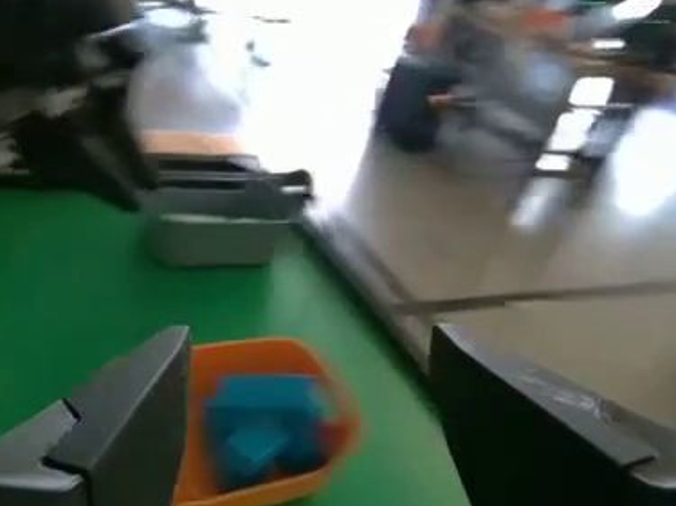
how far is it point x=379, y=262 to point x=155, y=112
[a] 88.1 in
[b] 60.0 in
b
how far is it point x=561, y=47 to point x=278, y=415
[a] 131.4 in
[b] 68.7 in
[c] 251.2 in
a
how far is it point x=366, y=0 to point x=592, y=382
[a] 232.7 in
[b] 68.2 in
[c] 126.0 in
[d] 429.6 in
c
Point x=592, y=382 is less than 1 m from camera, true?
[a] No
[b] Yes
a
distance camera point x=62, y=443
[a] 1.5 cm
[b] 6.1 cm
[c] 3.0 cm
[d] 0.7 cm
b
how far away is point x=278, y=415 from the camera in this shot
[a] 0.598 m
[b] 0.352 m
b
